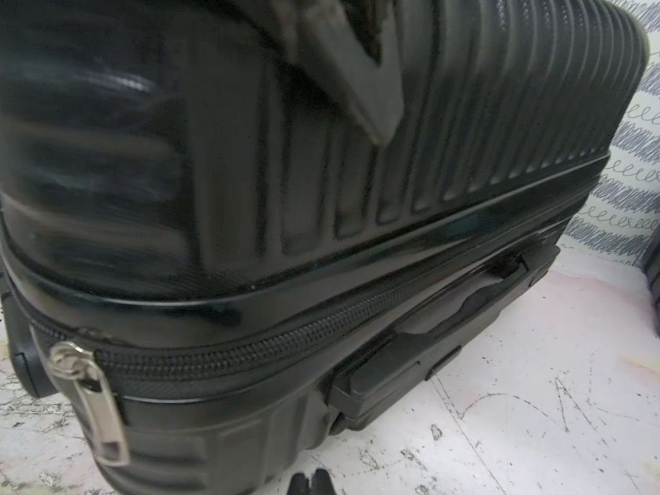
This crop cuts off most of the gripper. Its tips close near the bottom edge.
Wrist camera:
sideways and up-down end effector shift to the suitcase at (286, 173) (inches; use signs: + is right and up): (-0.2, 2.8)
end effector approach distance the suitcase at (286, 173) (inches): 1.2
